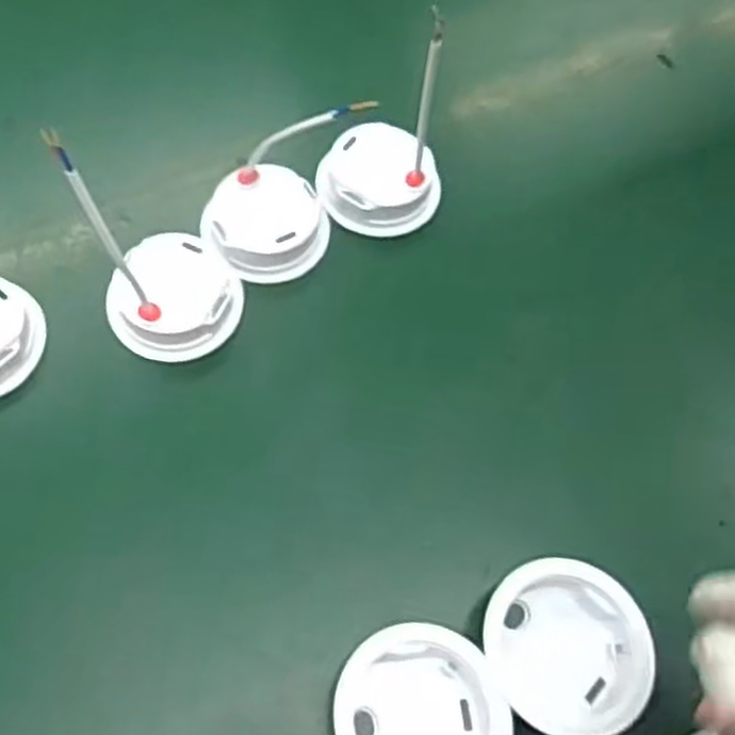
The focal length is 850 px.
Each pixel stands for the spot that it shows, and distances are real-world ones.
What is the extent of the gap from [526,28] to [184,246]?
339mm

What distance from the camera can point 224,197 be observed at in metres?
0.471

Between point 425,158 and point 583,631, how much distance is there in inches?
10.49

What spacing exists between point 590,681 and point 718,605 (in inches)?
4.47

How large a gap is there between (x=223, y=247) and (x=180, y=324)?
55mm

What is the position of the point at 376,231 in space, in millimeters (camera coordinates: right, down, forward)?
(4, -80, 497)

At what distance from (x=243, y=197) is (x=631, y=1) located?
0.361 m

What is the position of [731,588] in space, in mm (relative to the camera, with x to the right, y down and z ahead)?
(123, 75, 310)

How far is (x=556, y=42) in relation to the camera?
2.066ft

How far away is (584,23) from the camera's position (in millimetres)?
633

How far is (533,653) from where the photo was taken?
0.403 meters

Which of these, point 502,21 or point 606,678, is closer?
point 606,678

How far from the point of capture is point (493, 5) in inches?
25.48

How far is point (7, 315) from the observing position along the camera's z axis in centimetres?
42.4

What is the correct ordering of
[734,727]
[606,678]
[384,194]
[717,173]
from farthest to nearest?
[717,173], [384,194], [606,678], [734,727]

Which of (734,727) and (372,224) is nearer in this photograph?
(734,727)

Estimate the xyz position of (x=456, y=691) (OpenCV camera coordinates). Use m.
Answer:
(0.038, 0.143, 0.391)

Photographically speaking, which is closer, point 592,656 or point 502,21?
point 592,656

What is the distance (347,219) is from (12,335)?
19.8 cm

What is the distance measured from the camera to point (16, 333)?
0.421m

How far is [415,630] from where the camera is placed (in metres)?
0.384

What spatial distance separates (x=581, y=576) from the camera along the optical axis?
0.403 meters

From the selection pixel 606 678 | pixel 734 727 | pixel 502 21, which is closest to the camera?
pixel 734 727
